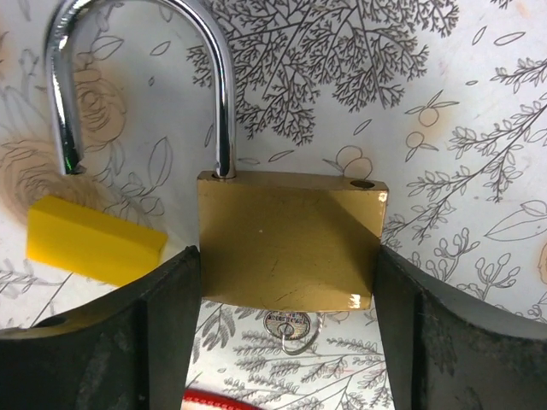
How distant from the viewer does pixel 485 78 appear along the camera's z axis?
0.119 meters

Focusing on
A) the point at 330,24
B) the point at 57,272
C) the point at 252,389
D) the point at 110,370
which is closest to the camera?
the point at 110,370

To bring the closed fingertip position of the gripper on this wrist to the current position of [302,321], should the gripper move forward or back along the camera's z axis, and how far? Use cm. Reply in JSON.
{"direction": "forward", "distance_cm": 2.0}

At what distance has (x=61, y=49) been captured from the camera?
122mm

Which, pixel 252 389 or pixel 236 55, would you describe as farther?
pixel 252 389

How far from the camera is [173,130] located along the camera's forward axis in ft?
0.442

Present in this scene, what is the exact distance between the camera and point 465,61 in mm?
118

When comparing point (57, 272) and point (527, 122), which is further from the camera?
point (57, 272)

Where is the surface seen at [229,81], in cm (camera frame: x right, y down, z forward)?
(-1.4, -4.1, 12.2)

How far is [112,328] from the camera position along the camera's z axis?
73 millimetres

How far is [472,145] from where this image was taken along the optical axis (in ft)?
0.424

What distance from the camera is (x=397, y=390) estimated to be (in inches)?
4.27

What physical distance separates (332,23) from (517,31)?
59mm

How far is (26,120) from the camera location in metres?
0.137

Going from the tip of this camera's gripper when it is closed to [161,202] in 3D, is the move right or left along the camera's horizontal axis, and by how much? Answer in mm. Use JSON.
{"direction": "left", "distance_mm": 50}

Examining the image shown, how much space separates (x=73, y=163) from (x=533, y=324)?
0.144 m

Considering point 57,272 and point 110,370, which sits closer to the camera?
point 110,370

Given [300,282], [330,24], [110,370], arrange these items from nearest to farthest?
[110,370], [330,24], [300,282]

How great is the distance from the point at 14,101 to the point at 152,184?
5.5 cm

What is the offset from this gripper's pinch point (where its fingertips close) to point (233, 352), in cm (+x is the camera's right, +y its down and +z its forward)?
(-2.5, 5.2, 3.1)

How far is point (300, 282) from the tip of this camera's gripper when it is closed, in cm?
1.5

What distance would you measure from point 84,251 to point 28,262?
0.130 ft

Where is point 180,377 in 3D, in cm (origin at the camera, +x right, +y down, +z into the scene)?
(-2.8, 5.2, 11.2)

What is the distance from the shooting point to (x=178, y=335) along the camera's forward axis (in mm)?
110

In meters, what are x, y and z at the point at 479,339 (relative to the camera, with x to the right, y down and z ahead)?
(0.035, 0.023, 0.060)

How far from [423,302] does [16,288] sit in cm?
17.5
